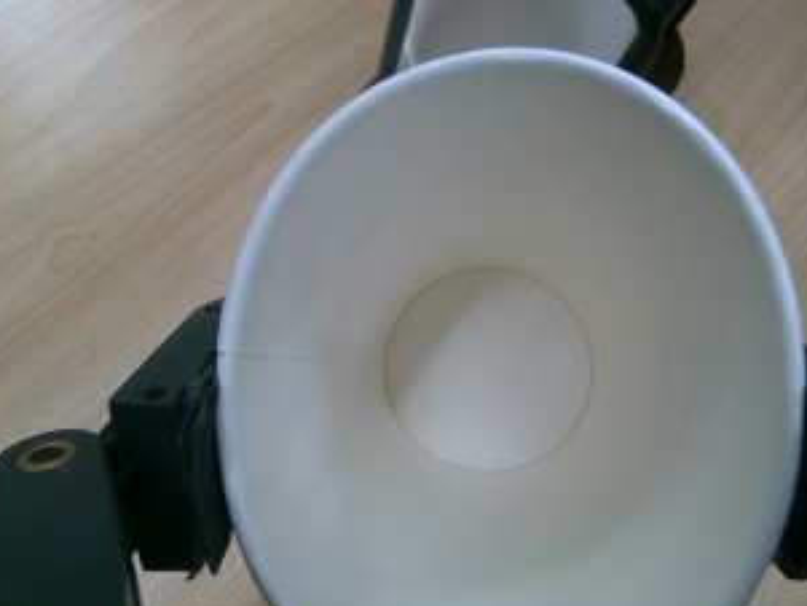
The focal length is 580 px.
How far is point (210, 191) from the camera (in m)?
0.232
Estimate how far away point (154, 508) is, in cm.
6.9
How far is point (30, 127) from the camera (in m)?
0.229
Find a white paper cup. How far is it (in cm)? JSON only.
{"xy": [513, 339], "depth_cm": 12.6}
